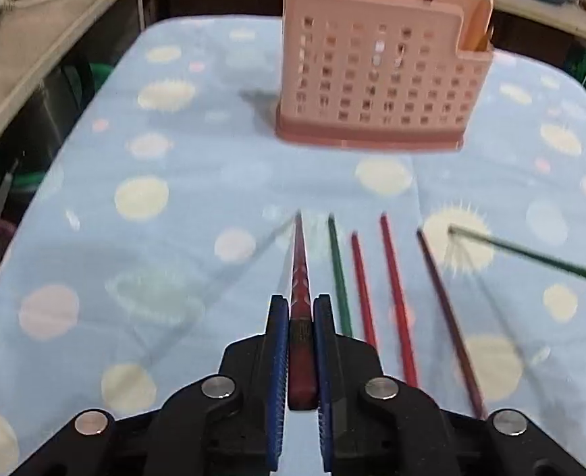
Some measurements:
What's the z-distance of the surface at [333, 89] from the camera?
32.9 cm
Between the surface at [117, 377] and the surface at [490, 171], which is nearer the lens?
the surface at [117, 377]
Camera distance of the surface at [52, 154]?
57.9 cm
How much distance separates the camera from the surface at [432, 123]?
36.0 cm
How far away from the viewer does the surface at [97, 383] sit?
23.1 cm
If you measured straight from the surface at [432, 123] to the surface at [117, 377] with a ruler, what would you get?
33.3 cm
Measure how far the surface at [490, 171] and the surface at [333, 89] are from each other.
17.4 cm
